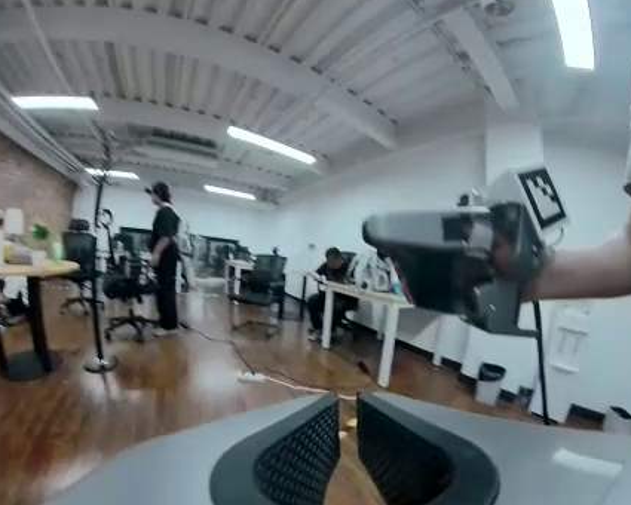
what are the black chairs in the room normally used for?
they're normally used for sitting on, like when working at a desk.
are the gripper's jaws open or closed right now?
the jaws are slightly open, with a narrow gap between them.
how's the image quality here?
a bit soft, with wide-angle distortion
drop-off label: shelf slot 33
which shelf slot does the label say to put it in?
slot 33
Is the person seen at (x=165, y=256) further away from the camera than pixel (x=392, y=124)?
Nope.
